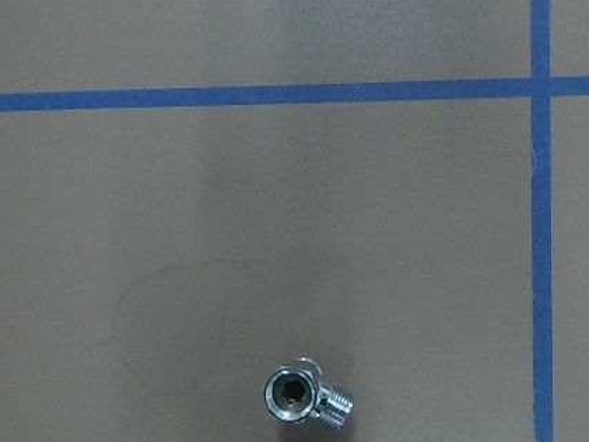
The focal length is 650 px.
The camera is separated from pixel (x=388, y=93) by 35 cm.
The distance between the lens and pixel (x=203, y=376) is 35 cm.
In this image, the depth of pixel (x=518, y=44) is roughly 35 cm.
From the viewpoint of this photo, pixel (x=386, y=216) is 35 cm away.
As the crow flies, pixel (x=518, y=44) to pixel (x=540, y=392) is 19 cm.
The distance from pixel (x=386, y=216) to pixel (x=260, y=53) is 11 cm.
